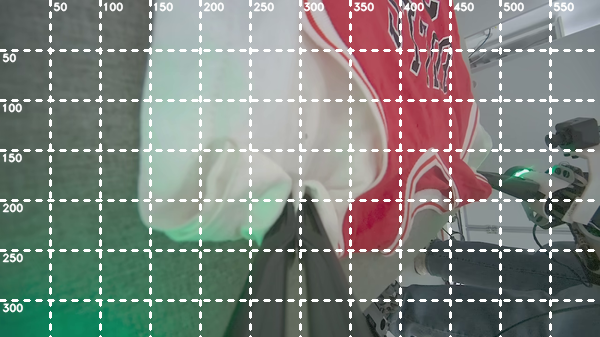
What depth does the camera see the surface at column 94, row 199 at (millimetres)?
62 mm
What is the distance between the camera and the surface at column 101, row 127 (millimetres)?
63 mm
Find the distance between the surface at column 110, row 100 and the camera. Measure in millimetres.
63 mm
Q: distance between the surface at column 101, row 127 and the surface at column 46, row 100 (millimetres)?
13 mm
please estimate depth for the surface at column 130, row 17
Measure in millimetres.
64 mm
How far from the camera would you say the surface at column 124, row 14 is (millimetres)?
63 mm
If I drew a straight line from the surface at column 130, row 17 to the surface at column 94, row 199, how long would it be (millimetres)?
53 mm
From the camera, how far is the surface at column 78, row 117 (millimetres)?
58 mm
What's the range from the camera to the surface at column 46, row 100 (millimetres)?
52 mm
